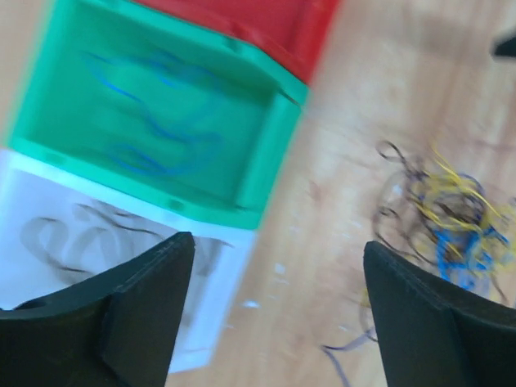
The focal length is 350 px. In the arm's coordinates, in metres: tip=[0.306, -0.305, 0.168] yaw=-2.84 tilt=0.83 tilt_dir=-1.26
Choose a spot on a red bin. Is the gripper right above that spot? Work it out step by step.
Red bin: pixel (281, 24)
Where the gripper would land: (282, 214)
Error right in the picture ≈ -0.004 m
Error up in the picture ≈ 0.160 m
Picture right, in the arm's axes = (cos(yaw), sin(yaw)) = (cos(-2.84), sin(-2.84)) = (-0.955, -0.297)
Picture up, in the arm's axes = (-sin(yaw), cos(yaw)) = (0.297, -0.955)
Move = error right * picture right + error up * picture up = -0.004 * (-0.955, -0.297) + 0.160 * (0.297, -0.955) = (0.051, -0.152) m
New position = tip + move = (0.306, -0.305) + (0.051, -0.152) = (0.357, -0.457) m
Length of the move = sqrt(0.051^2 + (-0.152)^2) = 0.160 m
Lined up (within 0.02 m)? 0.160 >= 0.02, so no
